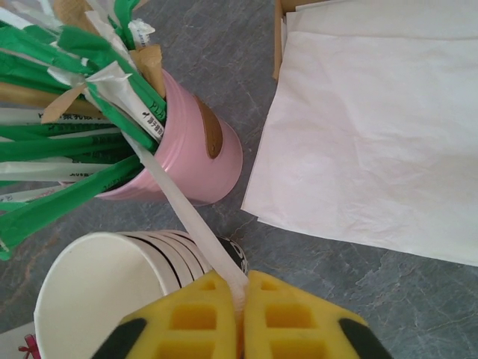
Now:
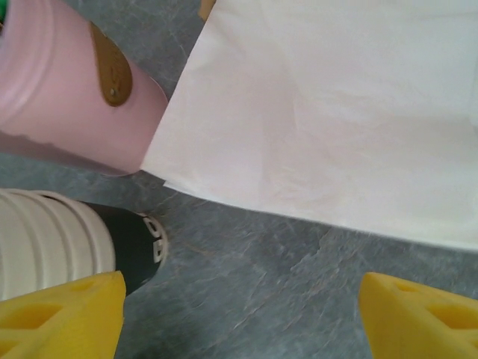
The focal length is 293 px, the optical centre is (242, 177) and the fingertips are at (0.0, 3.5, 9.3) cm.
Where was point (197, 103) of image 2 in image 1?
[279, 152]
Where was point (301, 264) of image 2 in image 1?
[365, 279]
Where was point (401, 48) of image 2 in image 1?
[447, 94]
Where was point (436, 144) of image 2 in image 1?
out of view
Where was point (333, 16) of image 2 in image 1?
[384, 68]
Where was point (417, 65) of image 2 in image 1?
[463, 108]
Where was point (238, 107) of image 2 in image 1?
[311, 153]
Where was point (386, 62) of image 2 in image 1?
[434, 106]
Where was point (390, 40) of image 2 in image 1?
[437, 86]
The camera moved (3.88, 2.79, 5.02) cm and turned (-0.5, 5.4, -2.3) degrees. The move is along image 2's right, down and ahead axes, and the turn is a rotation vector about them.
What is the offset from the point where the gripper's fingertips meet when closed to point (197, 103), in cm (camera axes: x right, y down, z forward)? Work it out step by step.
Match in image 1: (279, 152)
Lens distortion: small
Corrected for the turn = (279, 152) rotated by (0.5, -5.4, 2.3) degrees = (252, 151)
Disparity in x = 252 - 197 = 55 px
Pixels from centre = 252 - 242 = 10 px
Depth = (focal length × move right - pixels from centre × move ahead) / disparity = (293 × 3.88 - 10 × 5.02) / 55 = (1136.84 - 50.2) / 55 = 1086.64 / 55 = 19.8 cm
Right of the camera = (x - centre x) × depth / focal length = (197 - 242) × 19.8 / 293 = -3.0 cm
Down from the camera = (y - centre y) × depth / focal length = (103 - 177) × 19.8 / 293 = -5.0 cm
Offset = (right, down, depth) - fingertips = (-3.0, -5.0, 19.8) - (0.0, 3.5, 9.3) = (-3.0, -8.5, 10.5) cm
Between the fingers? no
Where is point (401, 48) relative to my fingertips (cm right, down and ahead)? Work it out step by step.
Match in image 1: (447, 94)
Lens distortion: small
Corrected for the turn = (447, 94) rotated by (0.5, -5.4, 2.3) degrees = (412, 103)
Disparity in y = 103 - 48 = 55 px
Pixels from centre = 103 - 177 = -74 px
Depth = (focal length × move down - pixels from centre × move ahead) / disparity = (293 × 2.79 - (-74) × 5.02) / 55 = (817.47 - (-371.48)) / 55 = 1188.95 / 55 = 21.6 cm
Right of the camera ≈ 11.9 cm
Down from the camera ≈ -9.6 cm
Offset = (right, down, depth) - fingertips = (11.9, -9.6, 21.6) - (0.0, 3.5, 9.3) = (11.9, -13.1, 12.3) cm
Between the fingers? no
